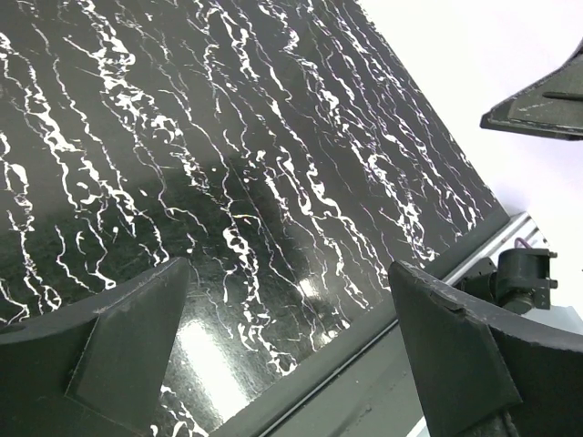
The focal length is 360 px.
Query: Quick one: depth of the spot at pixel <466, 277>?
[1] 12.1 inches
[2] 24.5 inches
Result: [2]
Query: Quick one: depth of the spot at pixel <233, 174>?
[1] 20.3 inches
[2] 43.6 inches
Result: [1]
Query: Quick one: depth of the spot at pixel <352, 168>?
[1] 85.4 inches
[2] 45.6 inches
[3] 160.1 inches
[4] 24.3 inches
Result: [4]
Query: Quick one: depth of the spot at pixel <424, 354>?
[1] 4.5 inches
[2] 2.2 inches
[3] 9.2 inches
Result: [1]
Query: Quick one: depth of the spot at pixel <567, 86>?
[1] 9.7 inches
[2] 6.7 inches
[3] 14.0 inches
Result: [1]
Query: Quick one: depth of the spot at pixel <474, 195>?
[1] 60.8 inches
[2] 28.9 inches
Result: [2]
